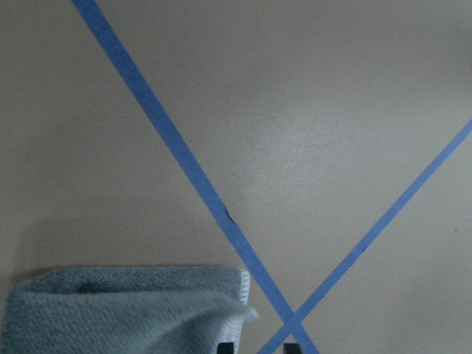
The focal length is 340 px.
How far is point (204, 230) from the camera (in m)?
0.209
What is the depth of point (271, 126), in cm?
22.6
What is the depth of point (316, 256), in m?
0.251
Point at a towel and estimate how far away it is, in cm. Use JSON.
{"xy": [91, 310], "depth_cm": 17.0}
